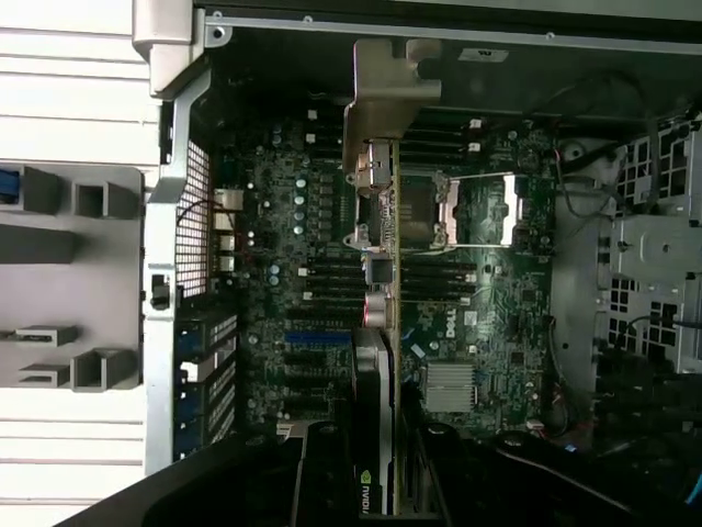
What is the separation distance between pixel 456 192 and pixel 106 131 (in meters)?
0.327

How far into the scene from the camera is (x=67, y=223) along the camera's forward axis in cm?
39.7

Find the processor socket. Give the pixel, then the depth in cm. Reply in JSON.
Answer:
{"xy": [421, 213], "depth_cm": 39.1}

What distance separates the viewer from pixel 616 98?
330 millimetres

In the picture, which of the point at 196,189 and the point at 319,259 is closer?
the point at 196,189

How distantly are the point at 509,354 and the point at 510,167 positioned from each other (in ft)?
0.564

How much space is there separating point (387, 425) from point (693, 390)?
316 millimetres

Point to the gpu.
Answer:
[375, 286]

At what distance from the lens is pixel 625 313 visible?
0.388 m

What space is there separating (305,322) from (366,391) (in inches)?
10.06

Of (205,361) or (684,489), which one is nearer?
(205,361)

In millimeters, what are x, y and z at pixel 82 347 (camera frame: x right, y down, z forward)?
(-250, 74, 401)

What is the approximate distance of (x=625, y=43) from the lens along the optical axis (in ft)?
0.814

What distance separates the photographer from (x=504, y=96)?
35.0 centimetres

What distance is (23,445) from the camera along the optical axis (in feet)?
1.330

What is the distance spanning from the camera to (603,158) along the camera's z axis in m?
0.415

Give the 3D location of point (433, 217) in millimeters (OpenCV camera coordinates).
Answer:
(76, -46, 391)

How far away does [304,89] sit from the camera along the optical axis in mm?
356
